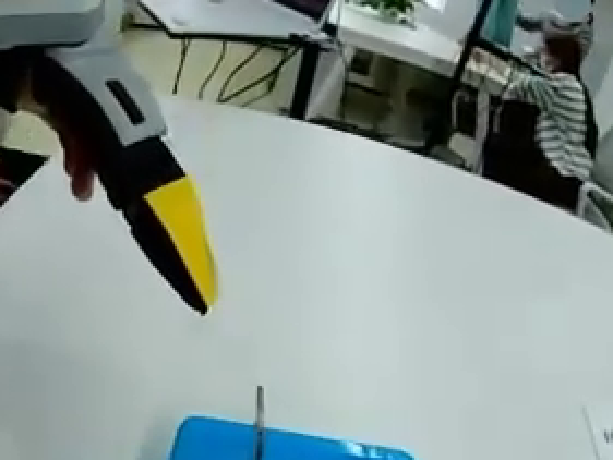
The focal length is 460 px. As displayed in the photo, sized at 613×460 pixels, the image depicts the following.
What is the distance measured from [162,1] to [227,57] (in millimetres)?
2768

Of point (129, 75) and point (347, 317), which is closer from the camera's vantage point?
point (129, 75)

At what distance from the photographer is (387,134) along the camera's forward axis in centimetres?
291.6

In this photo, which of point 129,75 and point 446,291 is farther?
point 446,291

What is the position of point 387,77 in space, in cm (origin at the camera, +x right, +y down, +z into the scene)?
(55.9, -105.2, 300.6)

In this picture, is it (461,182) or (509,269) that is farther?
(461,182)

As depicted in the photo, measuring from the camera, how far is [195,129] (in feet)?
1.937

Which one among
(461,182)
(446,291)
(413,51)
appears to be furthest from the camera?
(413,51)

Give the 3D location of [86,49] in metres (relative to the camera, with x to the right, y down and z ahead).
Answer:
(-0.090, -0.081, 0.170)

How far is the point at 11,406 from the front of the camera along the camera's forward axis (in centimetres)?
21.8

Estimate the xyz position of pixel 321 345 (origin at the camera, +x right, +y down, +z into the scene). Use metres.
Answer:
(0.012, 0.084, 0.331)

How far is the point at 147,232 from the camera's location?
0.531 ft

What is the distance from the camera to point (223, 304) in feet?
1.118

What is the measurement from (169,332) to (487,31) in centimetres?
174.1

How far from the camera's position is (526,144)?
200.3cm

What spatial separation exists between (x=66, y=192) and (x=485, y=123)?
210.0 centimetres

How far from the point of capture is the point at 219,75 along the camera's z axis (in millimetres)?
3241

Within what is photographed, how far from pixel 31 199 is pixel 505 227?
57.6 centimetres

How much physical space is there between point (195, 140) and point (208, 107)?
12.7cm

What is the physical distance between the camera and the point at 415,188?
0.610m

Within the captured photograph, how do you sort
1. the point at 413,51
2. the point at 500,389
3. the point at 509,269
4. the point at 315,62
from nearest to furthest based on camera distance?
1. the point at 500,389
2. the point at 509,269
3. the point at 315,62
4. the point at 413,51

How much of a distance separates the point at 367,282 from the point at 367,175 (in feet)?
0.739

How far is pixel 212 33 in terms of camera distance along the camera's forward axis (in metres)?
0.660
